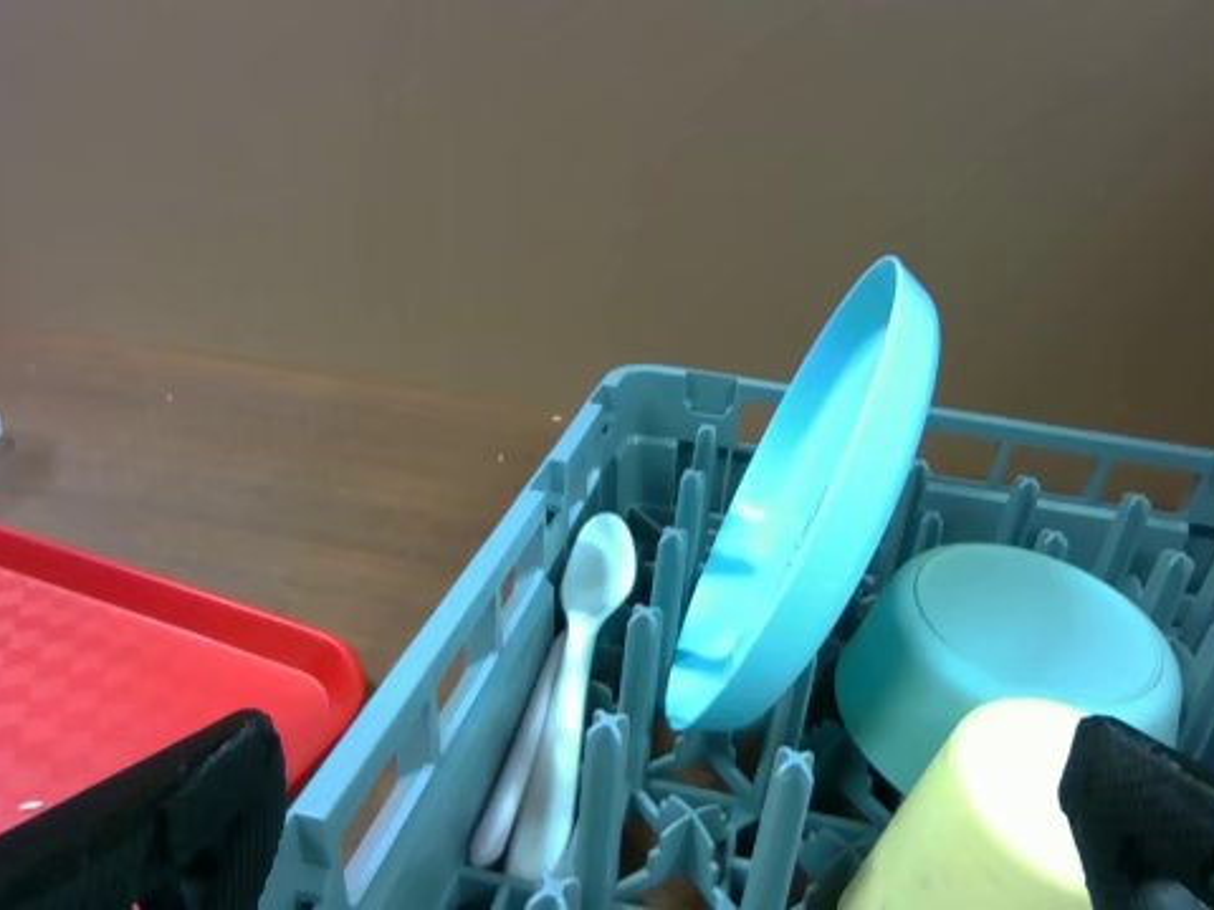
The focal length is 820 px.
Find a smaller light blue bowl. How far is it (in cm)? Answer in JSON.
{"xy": [853, 466], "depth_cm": 22.2}
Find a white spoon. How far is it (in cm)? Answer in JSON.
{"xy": [600, 567], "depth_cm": 36.0}
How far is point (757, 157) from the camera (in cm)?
55.2
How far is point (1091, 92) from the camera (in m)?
0.502
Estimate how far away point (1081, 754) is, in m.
0.092
